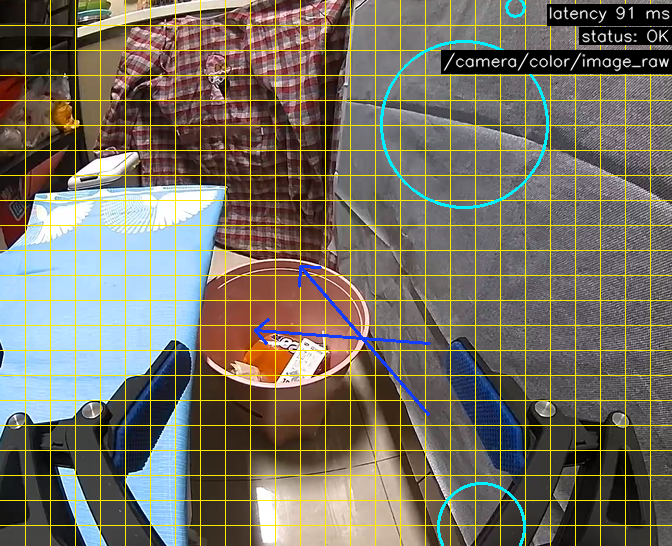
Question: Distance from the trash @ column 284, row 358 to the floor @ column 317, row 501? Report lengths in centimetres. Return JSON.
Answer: {"result_cm": 27.1}

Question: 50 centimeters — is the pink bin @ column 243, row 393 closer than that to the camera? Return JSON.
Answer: {"result": true}

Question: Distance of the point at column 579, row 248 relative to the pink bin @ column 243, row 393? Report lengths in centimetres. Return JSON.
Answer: {"result_cm": 35.9}

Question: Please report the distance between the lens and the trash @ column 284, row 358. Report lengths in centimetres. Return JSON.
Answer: {"result_cm": 54.5}

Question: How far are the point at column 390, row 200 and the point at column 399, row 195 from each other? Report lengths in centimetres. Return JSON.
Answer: {"result_cm": 2.8}

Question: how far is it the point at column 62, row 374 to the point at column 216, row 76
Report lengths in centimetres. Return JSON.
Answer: {"result_cm": 79.5}

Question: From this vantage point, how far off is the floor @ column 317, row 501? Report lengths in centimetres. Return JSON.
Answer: {"result_cm": 43.4}

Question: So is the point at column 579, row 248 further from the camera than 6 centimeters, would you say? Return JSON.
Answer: {"result": true}

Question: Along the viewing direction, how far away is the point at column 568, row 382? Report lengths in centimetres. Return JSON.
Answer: {"result_cm": 14.3}

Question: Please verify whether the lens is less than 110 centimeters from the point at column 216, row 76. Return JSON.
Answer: {"result": true}

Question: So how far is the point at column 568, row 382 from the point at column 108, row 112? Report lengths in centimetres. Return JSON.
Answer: {"result_cm": 114.9}

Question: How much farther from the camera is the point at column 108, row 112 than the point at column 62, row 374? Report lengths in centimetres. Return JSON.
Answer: {"result_cm": 46.4}

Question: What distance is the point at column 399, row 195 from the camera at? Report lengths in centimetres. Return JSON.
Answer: {"result_cm": 37.2}

